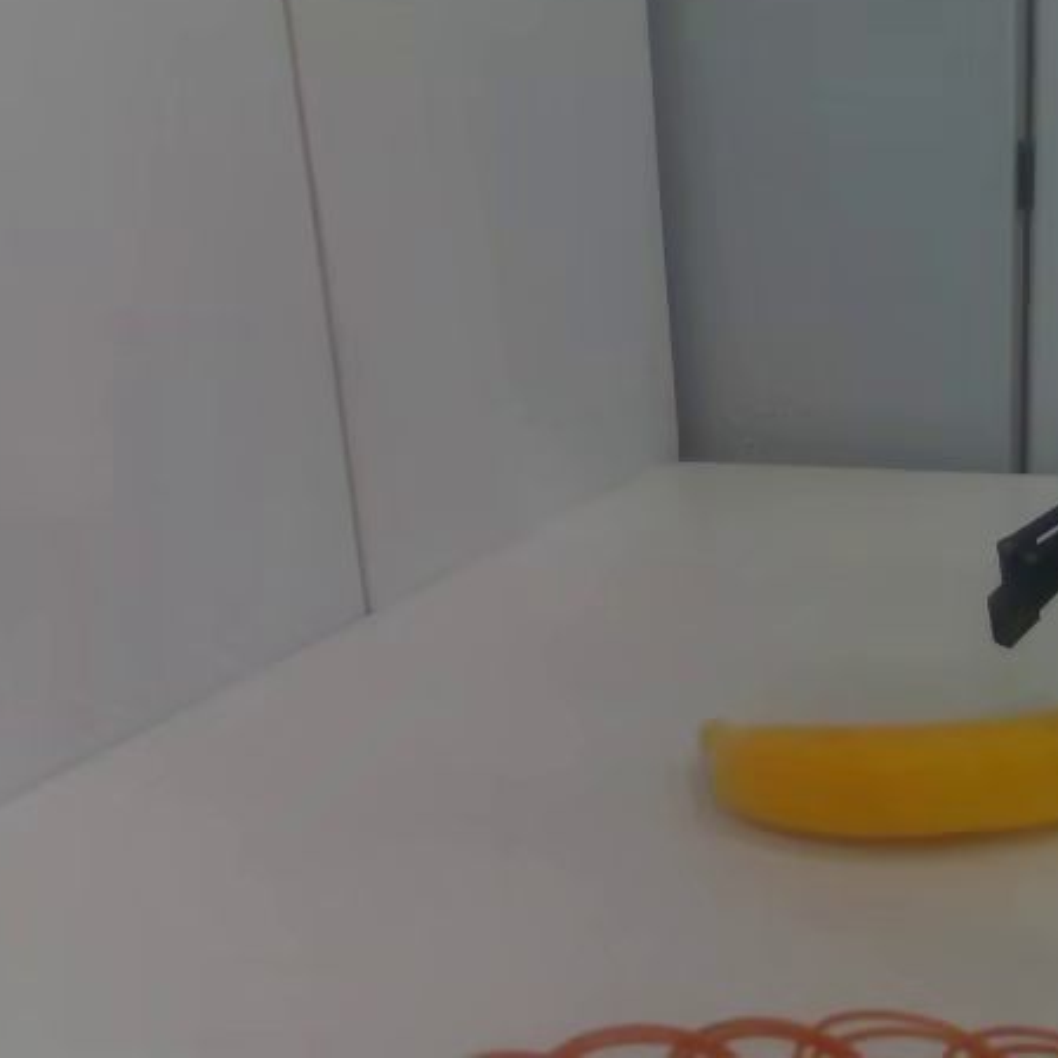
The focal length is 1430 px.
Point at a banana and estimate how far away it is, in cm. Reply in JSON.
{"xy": [1014, 774], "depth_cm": 47.5}
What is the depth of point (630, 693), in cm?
63.4
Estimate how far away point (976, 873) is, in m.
0.461
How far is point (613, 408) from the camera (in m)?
0.989
